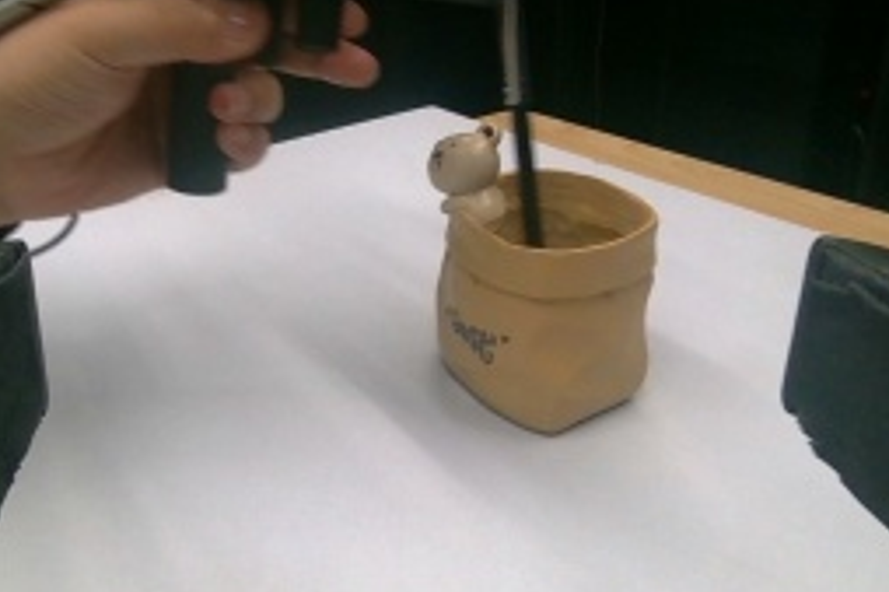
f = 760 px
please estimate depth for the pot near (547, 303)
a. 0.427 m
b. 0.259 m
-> b.
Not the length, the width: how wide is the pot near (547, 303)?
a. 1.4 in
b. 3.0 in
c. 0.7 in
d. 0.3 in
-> b.
